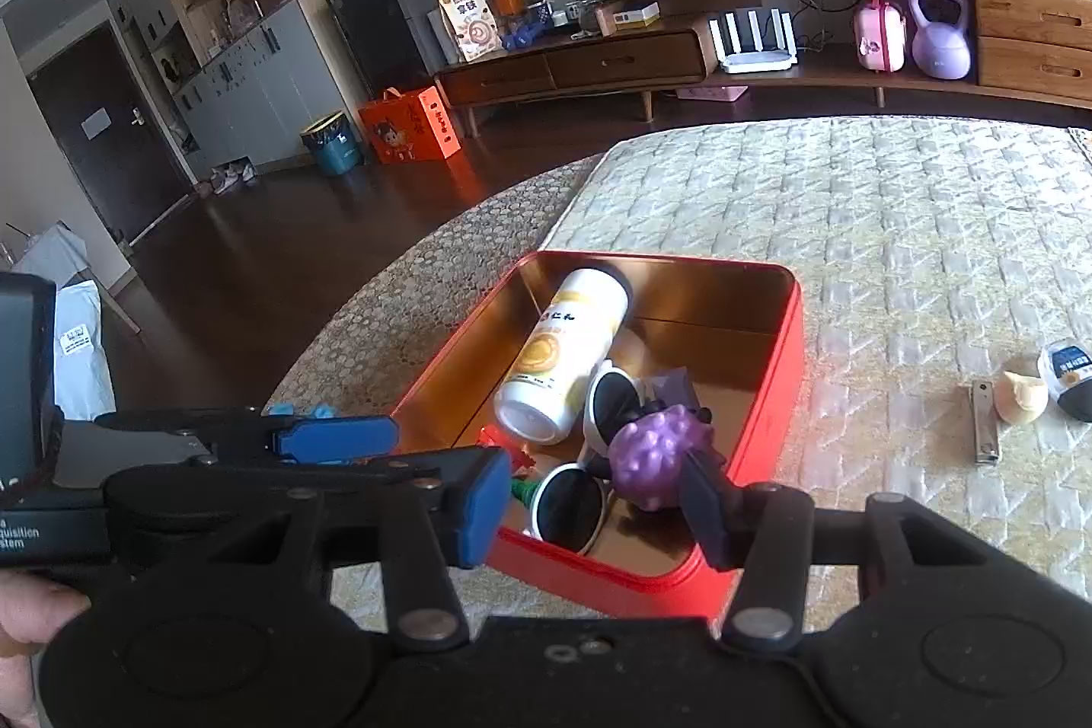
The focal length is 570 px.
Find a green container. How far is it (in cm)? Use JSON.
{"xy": [332, 140], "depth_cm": 252.6}
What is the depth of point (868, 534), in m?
0.076
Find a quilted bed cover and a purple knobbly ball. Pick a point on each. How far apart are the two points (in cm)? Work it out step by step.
Quilted bed cover: at (945, 247), depth ≈ 34.6 cm
Purple knobbly ball: at (645, 453), depth ≈ 23.7 cm
Gap across the image ≈ 25.2 cm
Depth gap = 34.6 - 23.7 = 10.9 cm
Distance = √(gap across the image² + depth gap²) = √(25.2² + 10.9²) = 27.5 cm
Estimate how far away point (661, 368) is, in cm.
34.3
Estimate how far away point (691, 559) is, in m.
0.184
